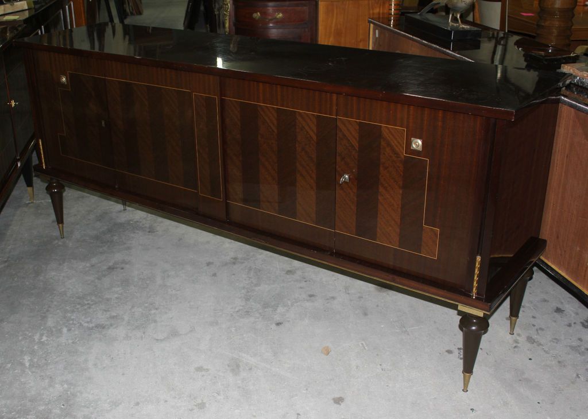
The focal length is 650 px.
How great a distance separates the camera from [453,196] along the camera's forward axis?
5.80 feet

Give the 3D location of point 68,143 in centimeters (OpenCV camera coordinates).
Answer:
(-95, -28, 272)

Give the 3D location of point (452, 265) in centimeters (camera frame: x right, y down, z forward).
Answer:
(45, 16, 184)

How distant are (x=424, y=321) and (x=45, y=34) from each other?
75.9 inches

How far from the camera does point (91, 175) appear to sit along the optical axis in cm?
271

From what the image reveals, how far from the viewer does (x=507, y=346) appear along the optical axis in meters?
2.26

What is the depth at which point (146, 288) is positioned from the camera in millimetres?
2629

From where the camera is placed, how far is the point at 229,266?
2795 mm

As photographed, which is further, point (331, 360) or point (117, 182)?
point (117, 182)

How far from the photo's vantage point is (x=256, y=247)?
9.60 ft

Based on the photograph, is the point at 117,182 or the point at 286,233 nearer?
the point at 286,233

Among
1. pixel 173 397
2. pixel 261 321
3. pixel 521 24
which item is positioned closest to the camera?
pixel 173 397

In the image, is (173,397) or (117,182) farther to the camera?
(117,182)

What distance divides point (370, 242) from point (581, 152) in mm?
690

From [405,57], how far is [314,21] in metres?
1.99

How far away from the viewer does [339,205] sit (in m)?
2.02

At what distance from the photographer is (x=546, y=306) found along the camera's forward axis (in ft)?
8.19

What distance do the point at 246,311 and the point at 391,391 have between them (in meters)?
0.68

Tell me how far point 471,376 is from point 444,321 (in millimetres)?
319

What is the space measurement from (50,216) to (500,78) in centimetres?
229

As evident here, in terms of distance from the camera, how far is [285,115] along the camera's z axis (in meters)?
2.02

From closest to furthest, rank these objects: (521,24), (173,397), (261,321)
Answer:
(173,397), (261,321), (521,24)

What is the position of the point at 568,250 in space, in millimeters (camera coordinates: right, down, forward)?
(894, 134, 2109)
